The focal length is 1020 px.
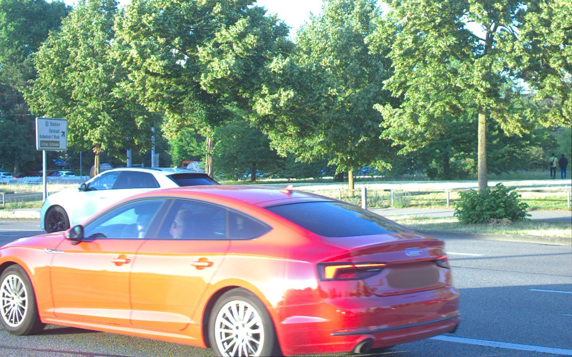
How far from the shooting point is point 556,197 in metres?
36.6

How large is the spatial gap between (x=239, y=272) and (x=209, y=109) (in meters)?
26.3

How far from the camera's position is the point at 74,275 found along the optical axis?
8.68 m

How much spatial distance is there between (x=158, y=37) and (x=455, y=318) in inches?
1052

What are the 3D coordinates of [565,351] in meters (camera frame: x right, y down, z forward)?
(2.45, 1.53, 8.90)

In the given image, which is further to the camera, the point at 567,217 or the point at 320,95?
the point at 320,95

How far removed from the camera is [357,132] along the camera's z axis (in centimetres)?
3892

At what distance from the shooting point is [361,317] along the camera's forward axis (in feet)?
22.3

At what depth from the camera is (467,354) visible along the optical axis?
23.3ft

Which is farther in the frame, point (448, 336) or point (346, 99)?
point (346, 99)

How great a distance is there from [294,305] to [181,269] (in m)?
1.17

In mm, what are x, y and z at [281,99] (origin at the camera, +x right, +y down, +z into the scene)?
(-67, -2365, 32005)

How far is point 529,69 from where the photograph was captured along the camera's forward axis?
25330 millimetres

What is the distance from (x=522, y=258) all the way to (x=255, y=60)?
15.8 m

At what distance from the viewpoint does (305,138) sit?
40.3m

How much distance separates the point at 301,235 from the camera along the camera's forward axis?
7.28 metres

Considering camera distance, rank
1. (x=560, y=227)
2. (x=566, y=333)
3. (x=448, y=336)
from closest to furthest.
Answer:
(x=448, y=336) < (x=566, y=333) < (x=560, y=227)

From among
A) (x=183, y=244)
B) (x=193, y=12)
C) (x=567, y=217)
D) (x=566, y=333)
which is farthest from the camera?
(x=193, y=12)

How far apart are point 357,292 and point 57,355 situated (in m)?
2.93

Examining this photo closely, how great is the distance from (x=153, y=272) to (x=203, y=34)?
2557cm

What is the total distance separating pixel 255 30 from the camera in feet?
105

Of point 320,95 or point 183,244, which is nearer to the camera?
point 183,244

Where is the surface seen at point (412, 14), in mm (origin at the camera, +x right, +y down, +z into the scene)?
(3310, -4108, 26331)
